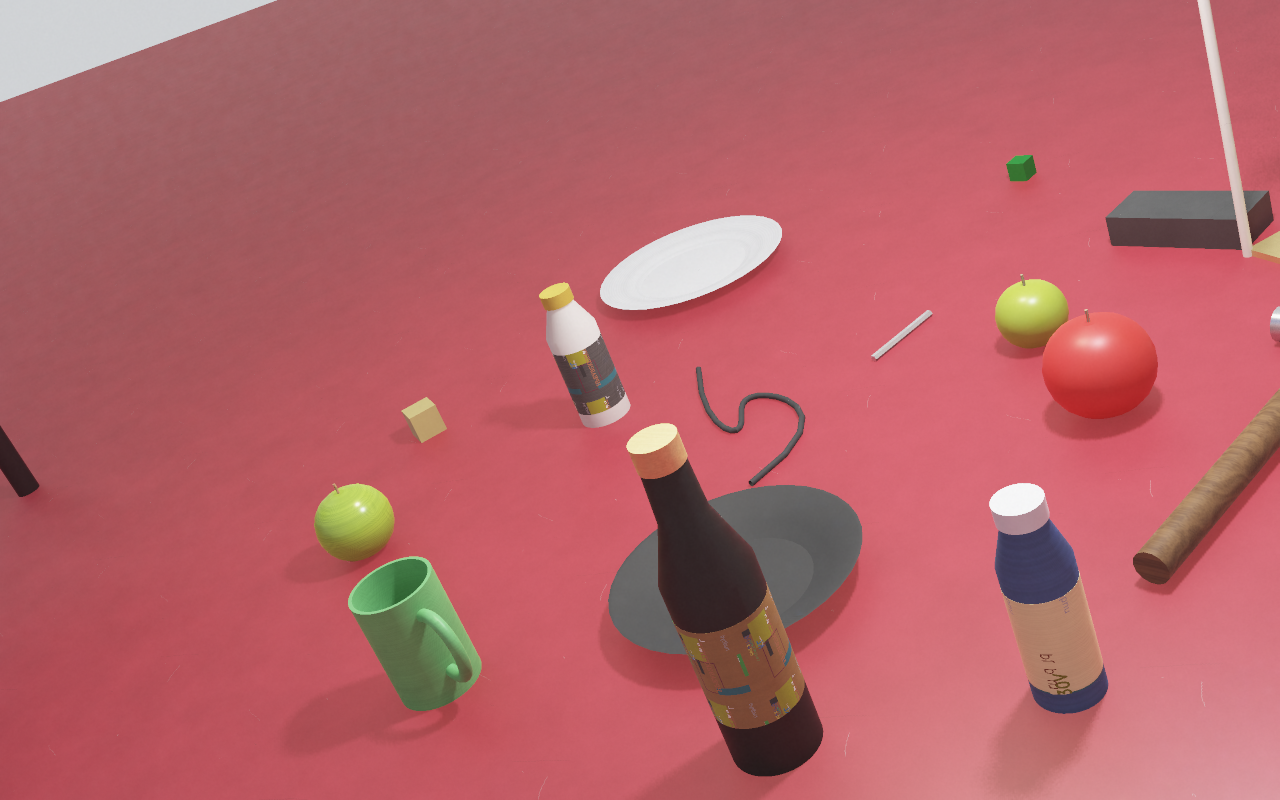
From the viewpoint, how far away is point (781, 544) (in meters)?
1.046

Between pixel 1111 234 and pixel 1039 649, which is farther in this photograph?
pixel 1111 234

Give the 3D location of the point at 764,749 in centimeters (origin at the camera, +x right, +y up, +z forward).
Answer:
(7.5, -21.1, 83.3)

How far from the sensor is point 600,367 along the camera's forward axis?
130.9 cm

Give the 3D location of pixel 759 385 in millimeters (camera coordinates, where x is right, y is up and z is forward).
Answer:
(111, 14, 1290)

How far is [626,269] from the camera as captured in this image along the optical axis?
1.635 m

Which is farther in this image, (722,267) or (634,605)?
(722,267)

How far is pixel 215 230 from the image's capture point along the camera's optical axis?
262.0 cm

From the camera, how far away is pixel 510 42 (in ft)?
10.484

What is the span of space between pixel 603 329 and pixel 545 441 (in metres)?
0.229

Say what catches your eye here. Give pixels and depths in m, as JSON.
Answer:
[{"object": "block", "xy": [1186, 219], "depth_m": 1.210}]

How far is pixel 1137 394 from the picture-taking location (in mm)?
1009

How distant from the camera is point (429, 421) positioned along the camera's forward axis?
144.5 cm

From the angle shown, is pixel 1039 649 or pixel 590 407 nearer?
pixel 1039 649

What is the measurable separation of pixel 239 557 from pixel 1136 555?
0.869 meters

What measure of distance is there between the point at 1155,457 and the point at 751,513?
0.299m

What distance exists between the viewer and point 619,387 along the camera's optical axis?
1.331m

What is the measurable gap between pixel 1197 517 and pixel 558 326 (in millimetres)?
615
